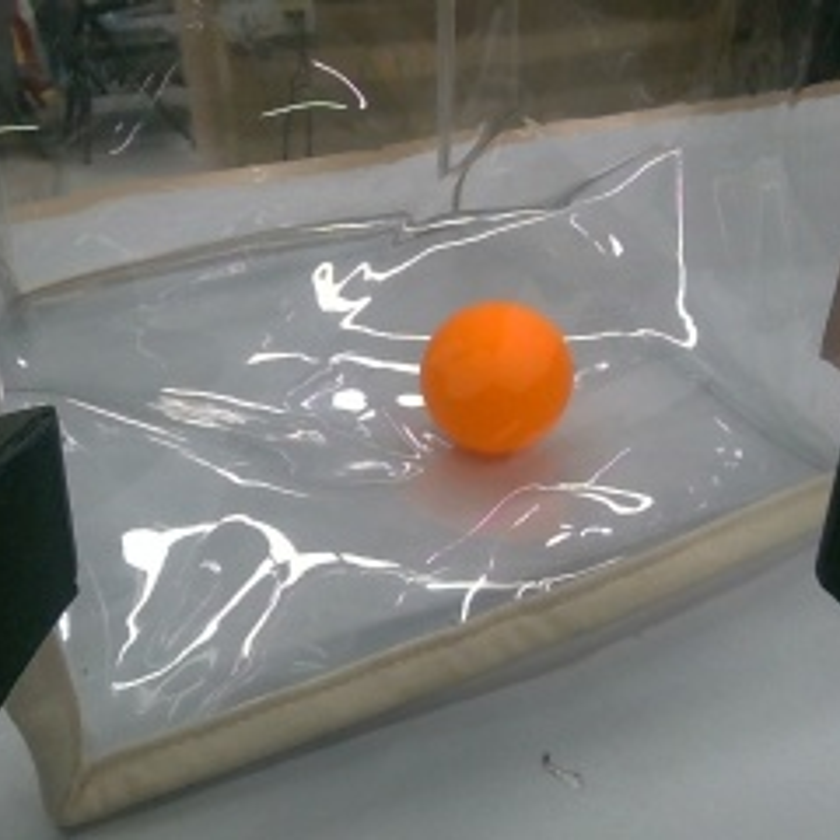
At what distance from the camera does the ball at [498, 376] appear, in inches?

7.8 in

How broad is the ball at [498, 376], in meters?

0.041 m

